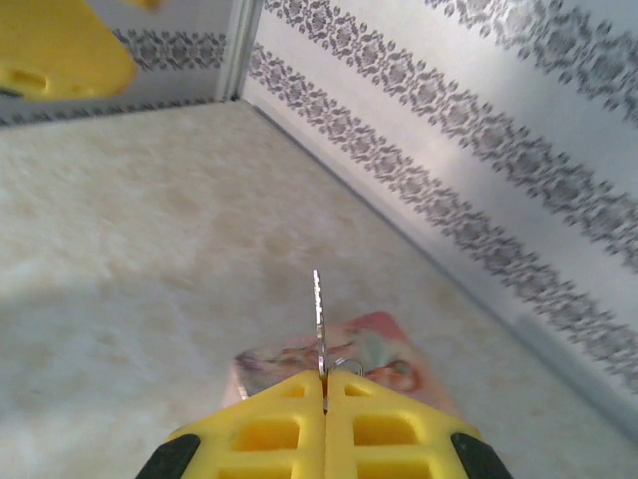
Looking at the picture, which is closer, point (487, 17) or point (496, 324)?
point (487, 17)

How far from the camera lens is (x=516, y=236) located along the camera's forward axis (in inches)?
22.55

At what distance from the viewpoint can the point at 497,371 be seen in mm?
526

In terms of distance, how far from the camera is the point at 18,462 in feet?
0.97

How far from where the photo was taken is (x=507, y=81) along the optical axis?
1.700 feet

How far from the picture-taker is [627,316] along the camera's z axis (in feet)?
1.68

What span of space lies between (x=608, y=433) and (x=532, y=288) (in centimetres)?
20.7

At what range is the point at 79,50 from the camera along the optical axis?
0.13m

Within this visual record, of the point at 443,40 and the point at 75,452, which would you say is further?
the point at 443,40

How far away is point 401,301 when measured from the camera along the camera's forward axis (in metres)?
0.56

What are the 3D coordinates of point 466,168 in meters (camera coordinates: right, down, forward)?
(0.222, -0.114, 0.591)

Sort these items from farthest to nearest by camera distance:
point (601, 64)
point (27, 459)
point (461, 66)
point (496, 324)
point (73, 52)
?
point (496, 324), point (461, 66), point (601, 64), point (27, 459), point (73, 52)

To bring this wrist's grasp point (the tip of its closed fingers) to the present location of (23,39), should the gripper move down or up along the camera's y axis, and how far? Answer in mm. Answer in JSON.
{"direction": "up", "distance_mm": 99}

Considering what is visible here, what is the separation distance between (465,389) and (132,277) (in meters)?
0.42

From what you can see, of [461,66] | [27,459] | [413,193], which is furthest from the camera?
[413,193]

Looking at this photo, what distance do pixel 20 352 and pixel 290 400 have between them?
38.4cm

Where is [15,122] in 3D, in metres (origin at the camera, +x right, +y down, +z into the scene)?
(-0.474, -0.189, 0.605)

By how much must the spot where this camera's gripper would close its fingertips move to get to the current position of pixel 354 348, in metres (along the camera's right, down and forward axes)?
(0.032, 0.063, 0.274)

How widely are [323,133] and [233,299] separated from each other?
407 millimetres

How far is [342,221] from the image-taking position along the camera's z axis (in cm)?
64.1

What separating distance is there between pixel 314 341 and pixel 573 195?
1.315 feet

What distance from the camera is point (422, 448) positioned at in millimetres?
60

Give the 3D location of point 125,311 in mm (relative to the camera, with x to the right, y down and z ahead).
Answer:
(-203, 71, 408)

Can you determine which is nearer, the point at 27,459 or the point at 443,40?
the point at 27,459

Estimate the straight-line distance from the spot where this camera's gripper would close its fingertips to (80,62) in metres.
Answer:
0.13

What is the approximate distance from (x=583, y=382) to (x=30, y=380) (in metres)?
0.68

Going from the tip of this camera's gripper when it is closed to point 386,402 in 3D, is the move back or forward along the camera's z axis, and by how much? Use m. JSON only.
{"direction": "back", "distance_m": 0.019}
